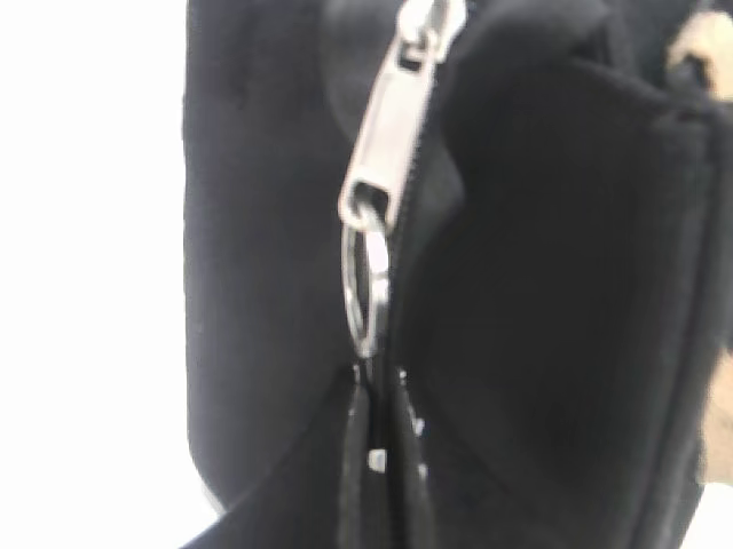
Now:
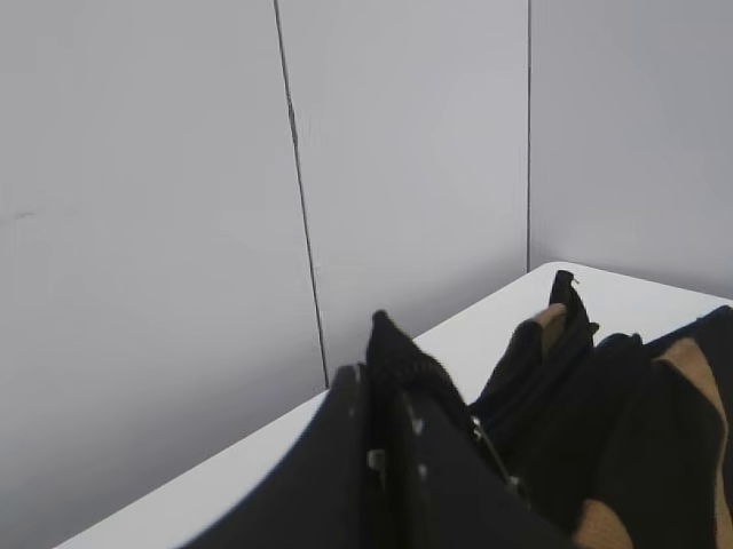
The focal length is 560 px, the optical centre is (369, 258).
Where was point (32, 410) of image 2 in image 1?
out of view
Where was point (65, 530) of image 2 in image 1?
out of view
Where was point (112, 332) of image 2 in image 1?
out of view
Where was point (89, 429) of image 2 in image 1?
out of view
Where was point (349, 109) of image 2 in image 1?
out of view
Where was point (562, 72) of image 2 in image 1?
out of view
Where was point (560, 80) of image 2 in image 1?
out of view
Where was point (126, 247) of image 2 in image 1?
out of view
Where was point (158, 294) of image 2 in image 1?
out of view
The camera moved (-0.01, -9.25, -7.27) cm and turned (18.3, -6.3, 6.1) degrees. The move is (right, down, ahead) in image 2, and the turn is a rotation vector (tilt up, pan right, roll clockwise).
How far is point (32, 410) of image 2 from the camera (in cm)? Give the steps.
Same point in image 1: out of view, so can't triangulate
Depth ≈ 47.3 cm
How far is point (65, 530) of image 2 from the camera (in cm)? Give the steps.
Same point in image 1: out of view, so can't triangulate
Depth ≈ 51.4 cm
